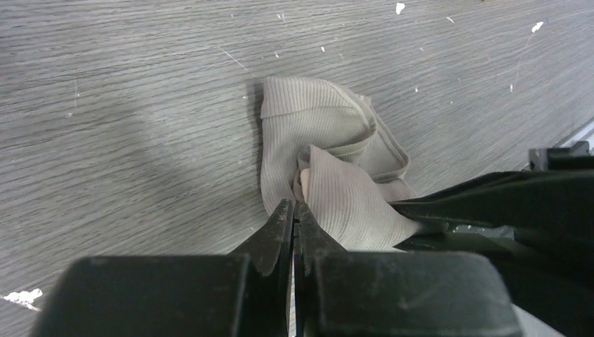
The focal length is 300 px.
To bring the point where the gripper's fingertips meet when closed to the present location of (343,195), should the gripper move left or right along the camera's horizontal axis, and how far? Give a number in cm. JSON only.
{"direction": "right", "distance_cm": 2.7}

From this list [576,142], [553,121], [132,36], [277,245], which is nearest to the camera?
[277,245]

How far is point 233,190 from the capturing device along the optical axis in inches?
6.68

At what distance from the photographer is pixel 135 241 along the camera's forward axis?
146 millimetres

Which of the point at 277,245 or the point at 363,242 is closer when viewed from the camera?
the point at 277,245

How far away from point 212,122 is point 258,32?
5.8 centimetres

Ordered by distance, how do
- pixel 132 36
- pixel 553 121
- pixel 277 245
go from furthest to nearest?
pixel 553 121 → pixel 132 36 → pixel 277 245

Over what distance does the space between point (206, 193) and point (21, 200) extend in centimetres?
7.6

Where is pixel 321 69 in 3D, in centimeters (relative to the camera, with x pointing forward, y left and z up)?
(19.4, -1.6, 6.4)

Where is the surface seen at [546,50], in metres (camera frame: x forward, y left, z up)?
(0.360, -0.300, 0.144)

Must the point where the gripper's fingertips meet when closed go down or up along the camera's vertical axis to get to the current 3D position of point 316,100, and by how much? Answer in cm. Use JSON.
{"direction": "up", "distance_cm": 5.7}

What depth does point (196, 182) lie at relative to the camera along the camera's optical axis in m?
0.16

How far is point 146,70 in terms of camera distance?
0.14 metres

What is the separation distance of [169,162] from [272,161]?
0.178 ft

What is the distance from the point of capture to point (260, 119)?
17.5 cm

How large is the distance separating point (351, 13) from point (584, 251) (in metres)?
0.18

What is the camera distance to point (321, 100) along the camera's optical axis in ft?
0.56

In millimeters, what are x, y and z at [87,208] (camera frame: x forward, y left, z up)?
(135, 94, -17)

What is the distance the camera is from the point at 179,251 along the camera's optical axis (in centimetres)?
15.7

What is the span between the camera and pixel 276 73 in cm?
17.8

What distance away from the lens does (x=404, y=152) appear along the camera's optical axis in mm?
231

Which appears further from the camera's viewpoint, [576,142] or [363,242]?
[576,142]

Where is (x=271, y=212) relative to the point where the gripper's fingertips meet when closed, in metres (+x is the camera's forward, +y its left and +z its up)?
(0.029, 0.012, -0.007)

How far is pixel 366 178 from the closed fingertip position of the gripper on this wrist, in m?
0.05

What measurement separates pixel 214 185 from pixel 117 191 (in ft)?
0.15

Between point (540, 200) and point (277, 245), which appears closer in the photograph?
point (277, 245)
